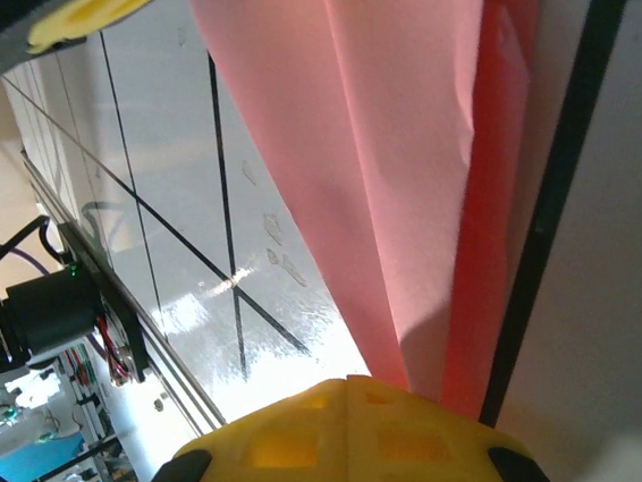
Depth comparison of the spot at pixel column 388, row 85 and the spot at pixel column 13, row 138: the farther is the spot at pixel column 13, row 138.
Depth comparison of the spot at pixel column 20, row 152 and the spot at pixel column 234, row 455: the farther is the spot at pixel column 20, row 152.
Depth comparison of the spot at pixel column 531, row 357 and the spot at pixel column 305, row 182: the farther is the spot at pixel column 305, row 182.
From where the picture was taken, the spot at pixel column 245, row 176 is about 13.1 centimetres away.
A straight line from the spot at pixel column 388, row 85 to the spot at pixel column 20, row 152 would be 67.7 centimetres long.
